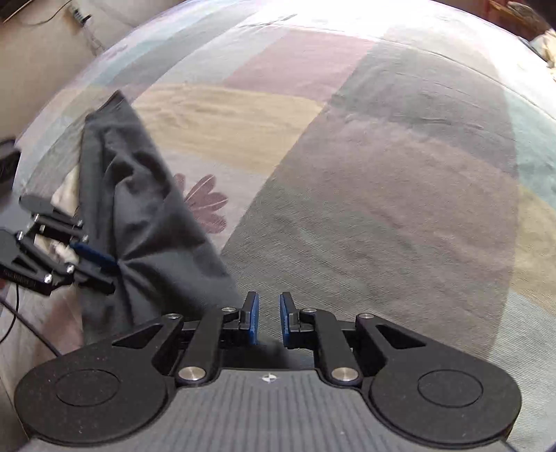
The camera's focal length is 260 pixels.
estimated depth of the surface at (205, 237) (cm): 22.3
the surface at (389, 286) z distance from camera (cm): 17.1
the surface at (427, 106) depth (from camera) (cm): 23.4
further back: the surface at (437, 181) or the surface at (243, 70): surface at (243, 70)
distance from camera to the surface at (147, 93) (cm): 37.9
